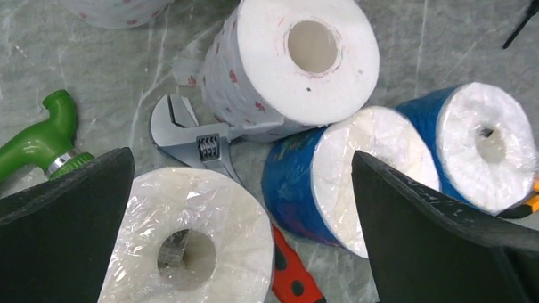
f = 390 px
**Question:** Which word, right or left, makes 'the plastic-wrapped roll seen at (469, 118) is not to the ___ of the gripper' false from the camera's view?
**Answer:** right

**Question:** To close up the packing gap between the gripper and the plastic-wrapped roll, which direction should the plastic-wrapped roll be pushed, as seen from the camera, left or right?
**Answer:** left

